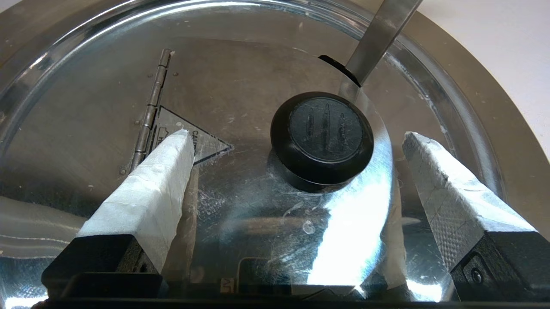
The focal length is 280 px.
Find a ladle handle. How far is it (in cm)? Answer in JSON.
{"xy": [378, 39], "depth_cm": 14.4}
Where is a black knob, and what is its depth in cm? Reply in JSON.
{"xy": [322, 139], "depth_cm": 11.8}
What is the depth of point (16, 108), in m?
0.136
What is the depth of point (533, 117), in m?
0.173
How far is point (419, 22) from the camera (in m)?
0.187
